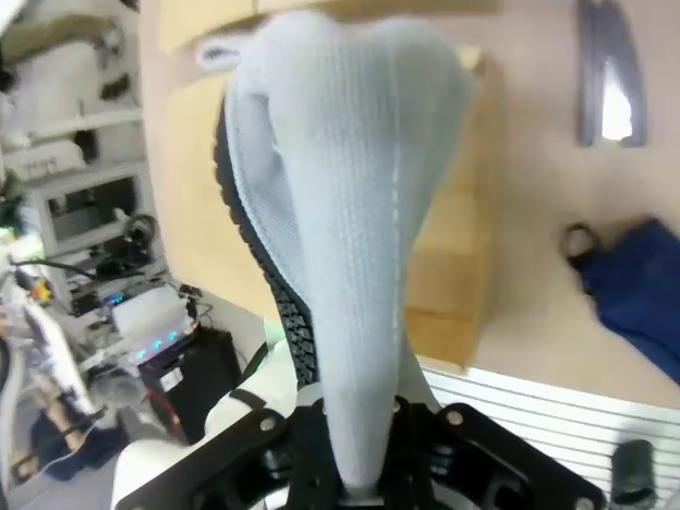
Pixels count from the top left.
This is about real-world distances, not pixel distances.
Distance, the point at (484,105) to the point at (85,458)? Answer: 2.47 m
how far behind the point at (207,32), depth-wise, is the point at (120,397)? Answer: 1.64 m
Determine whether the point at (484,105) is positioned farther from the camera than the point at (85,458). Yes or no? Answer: no
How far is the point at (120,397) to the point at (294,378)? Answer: 1.98 m
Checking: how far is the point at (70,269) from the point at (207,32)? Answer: 1.68 m
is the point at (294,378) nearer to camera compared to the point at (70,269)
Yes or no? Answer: yes
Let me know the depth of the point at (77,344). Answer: 1.73 m
